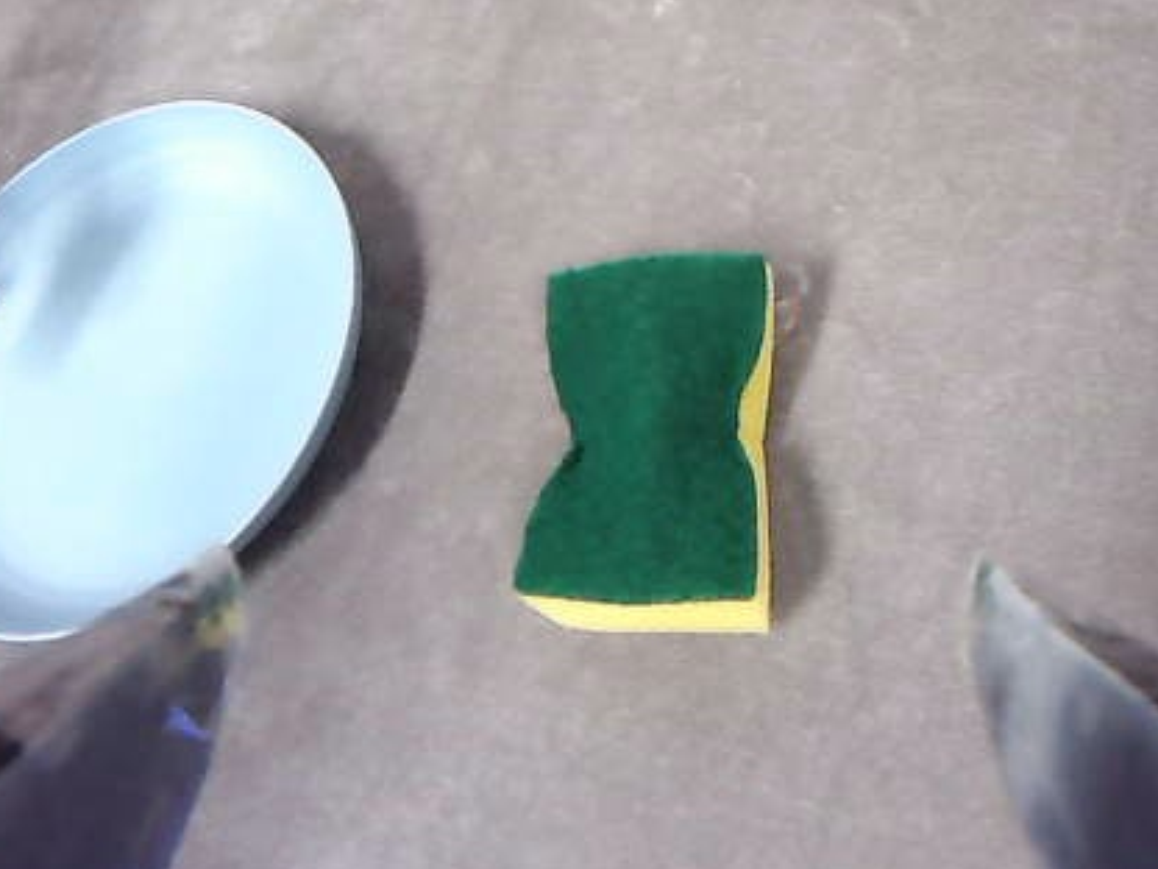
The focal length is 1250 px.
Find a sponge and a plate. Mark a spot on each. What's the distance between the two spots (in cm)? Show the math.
Sponge: pixel (649, 525), depth: about 32.5 cm
Plate: pixel (135, 405), depth: about 44.3 cm
Gap in the image plane: about 17.9 cm
Depth gap = 44.3 - 32.5 = 11.8 cm
Straight-line distance = sqrt(gap in the image plane^2 + depth gap^2) = sqrt(17.9^2 + 11.8^2) = 21.4 cm
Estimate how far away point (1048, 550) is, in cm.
32.2
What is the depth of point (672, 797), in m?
0.33
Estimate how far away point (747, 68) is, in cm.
41.8
